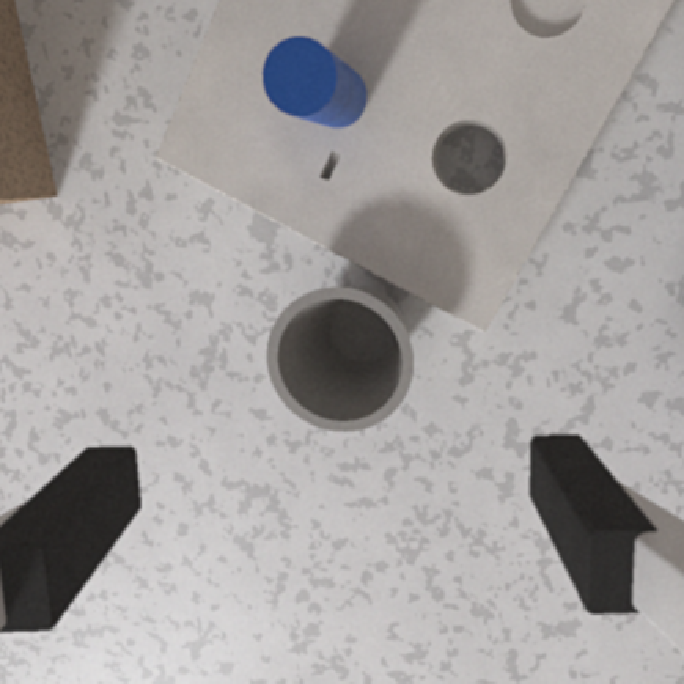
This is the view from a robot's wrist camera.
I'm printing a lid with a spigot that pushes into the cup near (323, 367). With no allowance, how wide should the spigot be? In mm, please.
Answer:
52
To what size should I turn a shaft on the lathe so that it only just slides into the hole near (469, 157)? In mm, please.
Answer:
31
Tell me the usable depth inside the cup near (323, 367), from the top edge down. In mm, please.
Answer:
55
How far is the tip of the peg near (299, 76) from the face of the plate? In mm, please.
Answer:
60
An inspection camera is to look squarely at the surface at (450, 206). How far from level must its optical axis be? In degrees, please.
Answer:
90
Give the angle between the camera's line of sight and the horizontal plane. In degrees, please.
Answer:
71
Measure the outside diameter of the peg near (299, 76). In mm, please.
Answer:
25
